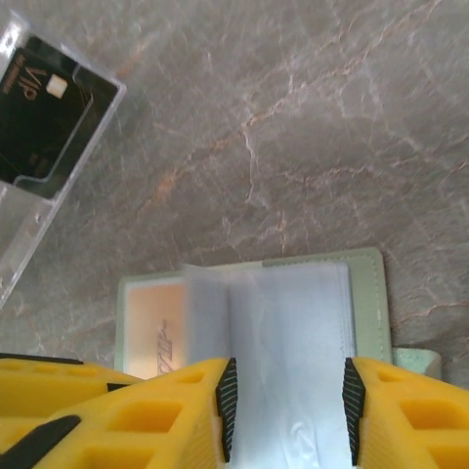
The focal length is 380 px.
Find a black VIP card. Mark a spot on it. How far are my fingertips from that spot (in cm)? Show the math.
Where the fingertips would meet: at (290, 375), depth ~ 9.3 cm
Black VIP card: at (49, 105), depth ~ 24.3 cm
Ahead = object depth - fingertip depth = 24.3 - 9.3 = 15.0 cm
Right of the fingertips ~ -15.4 cm
Down from the fingertips ~ -11.6 cm
Straight-line distance = sqrt(ahead**2 + right**2 + down**2) = sqrt(15.0**2 + (-15.4)**2 + (-11.6)**2) = 24.4 cm
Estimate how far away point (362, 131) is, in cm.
17.6
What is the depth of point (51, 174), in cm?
26.2
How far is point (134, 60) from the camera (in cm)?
25.8
